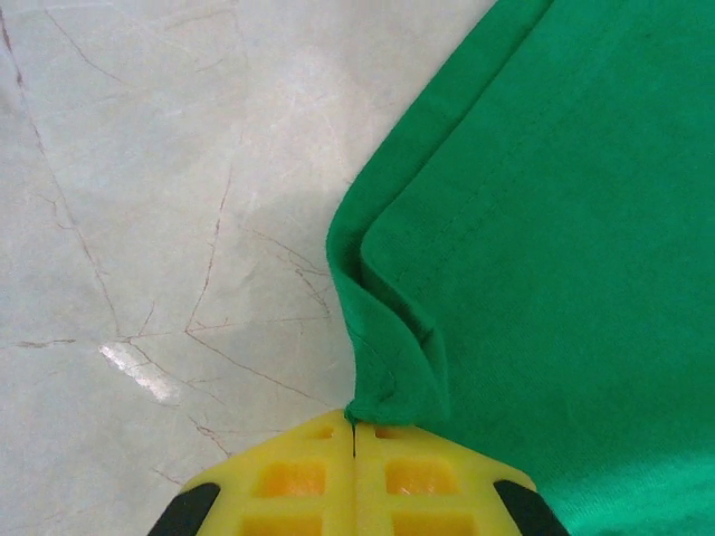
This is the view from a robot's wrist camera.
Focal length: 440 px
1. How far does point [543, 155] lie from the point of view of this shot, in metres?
It's about 0.104 m away.
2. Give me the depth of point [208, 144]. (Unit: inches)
It's about 4.0 in away.
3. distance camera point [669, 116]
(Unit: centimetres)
Somewhere near 10.8 cm.
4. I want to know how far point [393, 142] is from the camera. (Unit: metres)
It's roughly 0.104 m from the lens.
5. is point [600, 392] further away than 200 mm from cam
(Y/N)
N
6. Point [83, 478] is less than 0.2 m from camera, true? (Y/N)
Y
